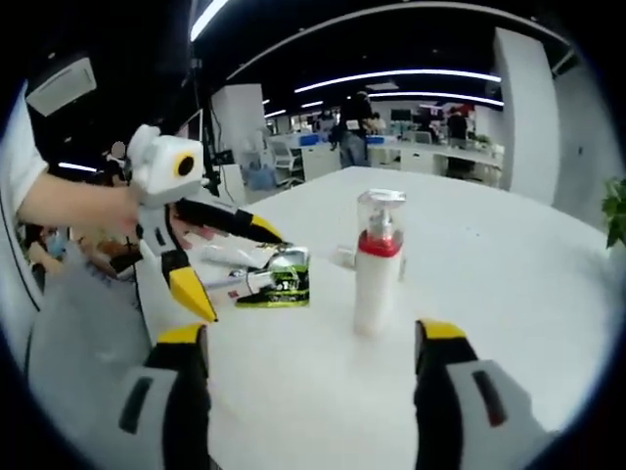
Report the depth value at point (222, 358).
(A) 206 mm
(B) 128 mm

A

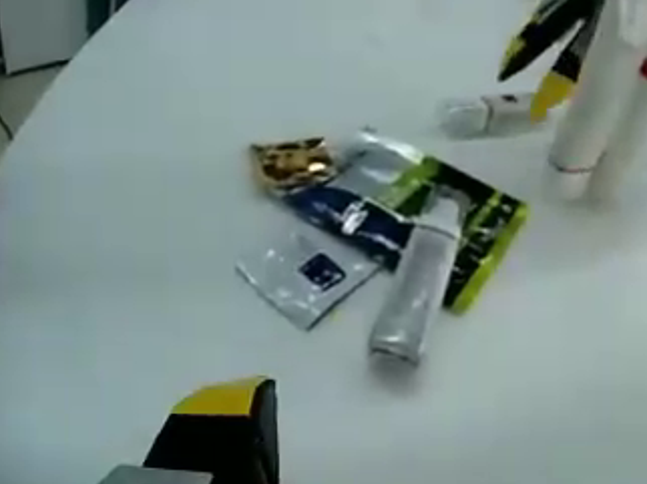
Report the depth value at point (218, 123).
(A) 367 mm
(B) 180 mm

A

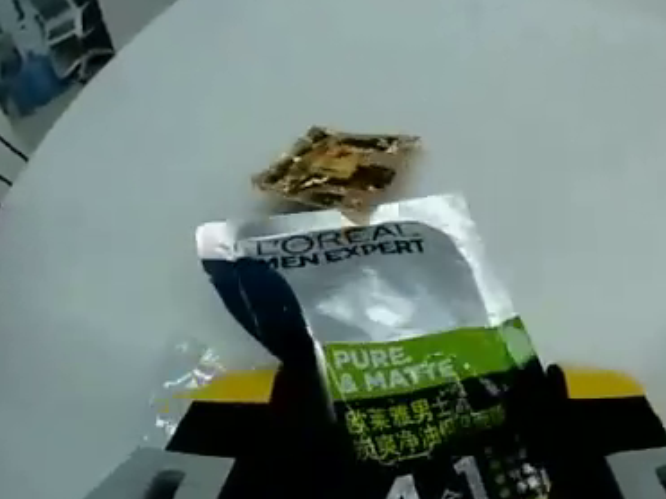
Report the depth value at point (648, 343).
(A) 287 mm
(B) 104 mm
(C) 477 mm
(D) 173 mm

B

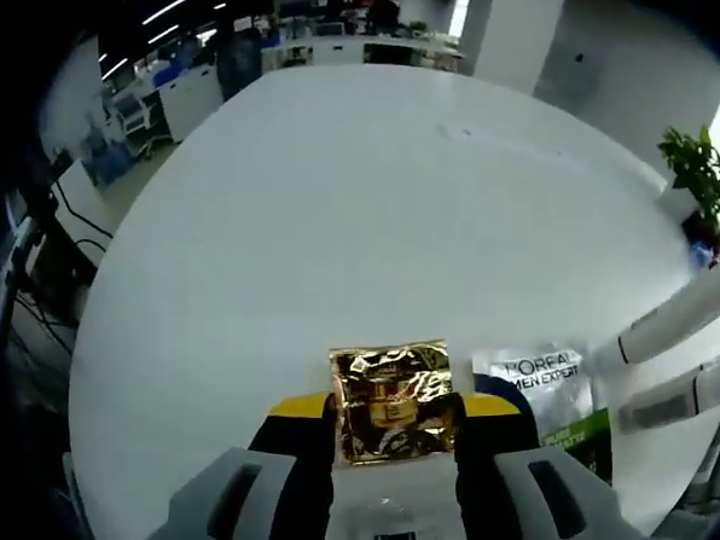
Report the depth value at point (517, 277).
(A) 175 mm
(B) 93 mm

A

